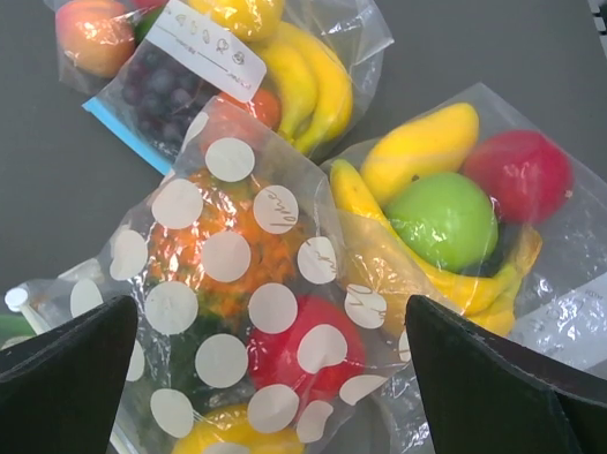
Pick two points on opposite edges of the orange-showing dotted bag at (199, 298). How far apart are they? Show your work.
Physical span ≈ 18.4 cm
Opposite edges: (124, 220), (332, 434)
Span in pixels = √((332 − 124)² + (434 − 220)²) = 298 px
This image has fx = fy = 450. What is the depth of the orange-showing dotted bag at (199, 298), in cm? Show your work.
Depth = focal length × physical span / span in pixels = 450 × 18.4 / 298 = 27.8 cm
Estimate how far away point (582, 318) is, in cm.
32.8
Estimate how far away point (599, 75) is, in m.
0.449
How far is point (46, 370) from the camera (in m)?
0.090
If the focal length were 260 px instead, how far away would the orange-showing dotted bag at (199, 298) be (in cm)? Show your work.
Depth = focal length × physical span / span in pixels = 260 × 18.4 / 298 = 16.1 cm
